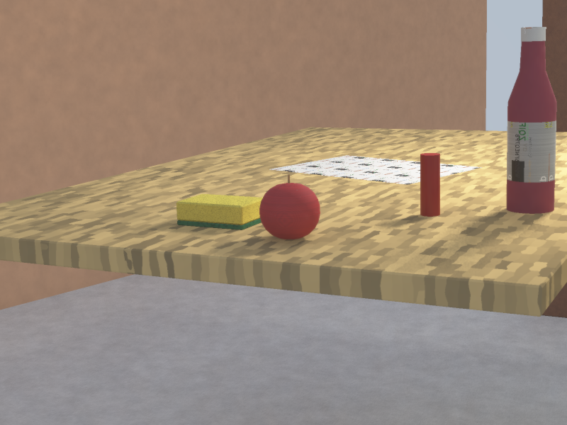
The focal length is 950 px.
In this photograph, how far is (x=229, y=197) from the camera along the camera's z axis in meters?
1.203

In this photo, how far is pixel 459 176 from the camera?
1.504 metres

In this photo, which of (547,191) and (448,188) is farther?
(448,188)

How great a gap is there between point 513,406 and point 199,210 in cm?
170.9

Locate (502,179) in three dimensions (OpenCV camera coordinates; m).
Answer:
(0.337, -0.051, 1.464)

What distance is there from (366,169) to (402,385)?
4.402 feet

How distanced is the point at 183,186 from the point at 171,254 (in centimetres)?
45.5

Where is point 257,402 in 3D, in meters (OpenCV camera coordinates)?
(-0.074, 0.543, 2.704)

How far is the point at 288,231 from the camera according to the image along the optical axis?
3.498 ft

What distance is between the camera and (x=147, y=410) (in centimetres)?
267.4

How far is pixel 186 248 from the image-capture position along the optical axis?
1065 millimetres

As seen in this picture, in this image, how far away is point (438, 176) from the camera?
3.908 feet

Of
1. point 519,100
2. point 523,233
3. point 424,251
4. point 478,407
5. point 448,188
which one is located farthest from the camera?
point 478,407

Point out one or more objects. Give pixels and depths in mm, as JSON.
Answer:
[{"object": "bottle", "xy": [531, 131], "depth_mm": 1176}, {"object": "cylinder", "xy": [430, 184], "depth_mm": 1190}, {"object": "sponge", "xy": [219, 211], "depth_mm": 1161}]

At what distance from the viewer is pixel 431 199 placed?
119.3 cm

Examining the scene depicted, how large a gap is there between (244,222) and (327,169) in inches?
19.40

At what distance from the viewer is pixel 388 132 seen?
7.126ft
